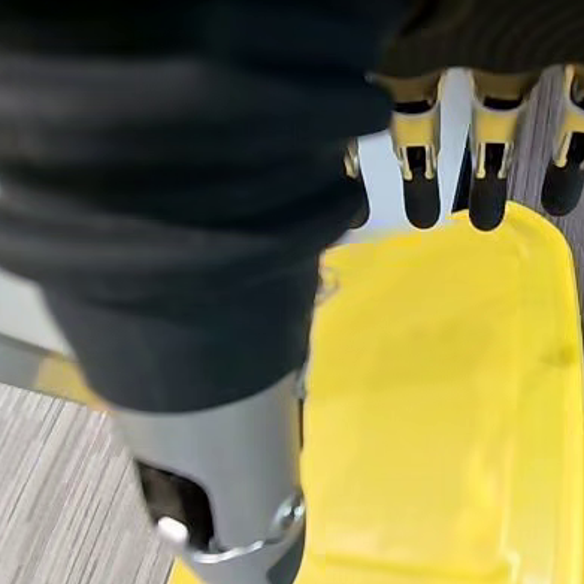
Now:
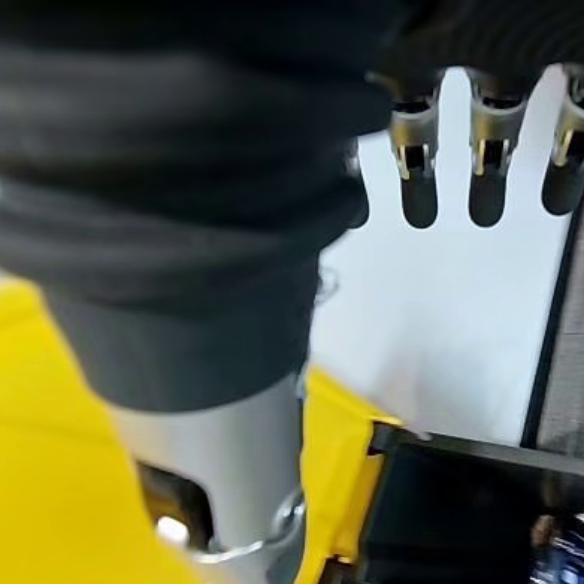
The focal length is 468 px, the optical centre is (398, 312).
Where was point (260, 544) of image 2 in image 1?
on the gripper
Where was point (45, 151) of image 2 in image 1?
on the gripper
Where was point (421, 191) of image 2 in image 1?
on the gripper
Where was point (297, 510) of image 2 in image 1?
on the gripper
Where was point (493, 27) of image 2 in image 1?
on the gripper
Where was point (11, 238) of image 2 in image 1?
on the gripper
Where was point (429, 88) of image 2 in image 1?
on the gripper
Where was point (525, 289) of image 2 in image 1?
hidden
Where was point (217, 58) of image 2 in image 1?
on the gripper
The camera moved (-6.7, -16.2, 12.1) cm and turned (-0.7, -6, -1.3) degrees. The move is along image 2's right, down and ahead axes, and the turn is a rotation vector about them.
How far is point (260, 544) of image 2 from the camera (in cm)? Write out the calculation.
Match in image 1: it moves with the camera, so can't triangulate
Depth by eye: about 6.8 cm
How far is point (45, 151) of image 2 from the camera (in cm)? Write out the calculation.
Match in image 1: it moves with the camera, so can't triangulate
Depth by eye: about 4.2 cm
